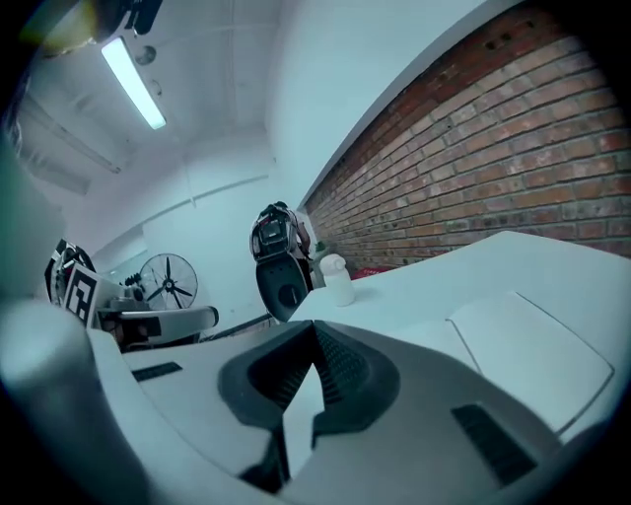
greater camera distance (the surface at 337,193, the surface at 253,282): The surface at 253,282.
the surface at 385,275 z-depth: 45.0 centimetres.
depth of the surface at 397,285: 36.5 centimetres.
